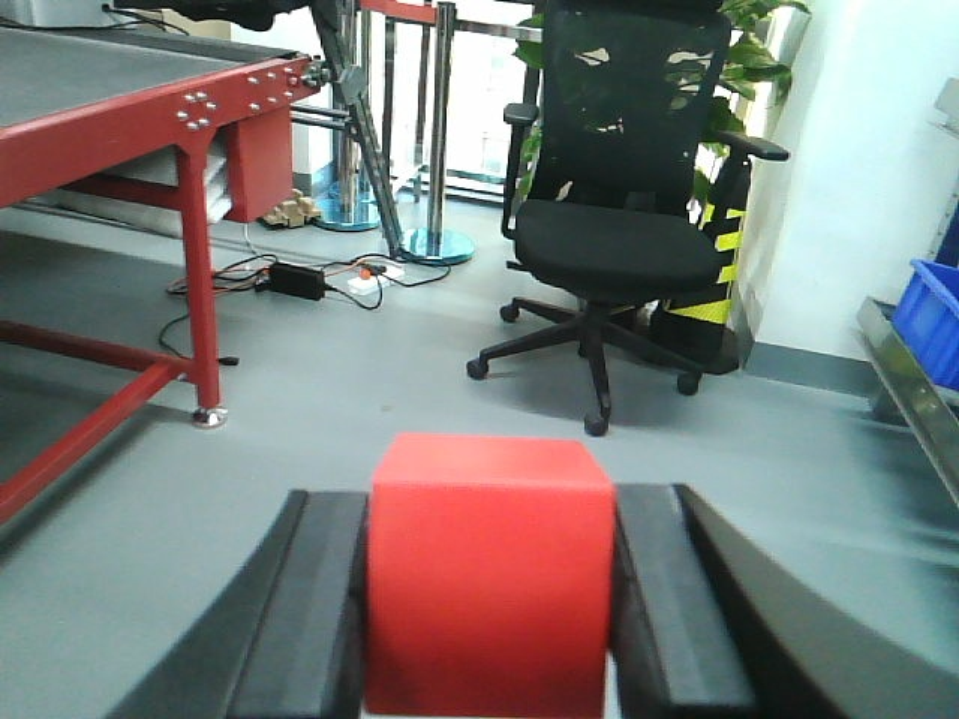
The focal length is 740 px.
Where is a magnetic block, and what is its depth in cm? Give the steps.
Pixel: (490, 554)
Edge pixels: (367, 572), (611, 582)
Size in pixels = sqrt((611 - 367)**2 + (582 - 572)**2) = 244 px
Real size ~ 3.4 cm
Distance from the camera = focal length * real size / size in pixels = 740 * 3.4 / 244 = 10.3 cm
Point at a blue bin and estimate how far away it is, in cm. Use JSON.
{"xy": [926, 313], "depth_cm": 171.5}
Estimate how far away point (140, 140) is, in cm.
120.8
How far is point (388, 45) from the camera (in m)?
2.585
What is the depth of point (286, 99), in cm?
169.7
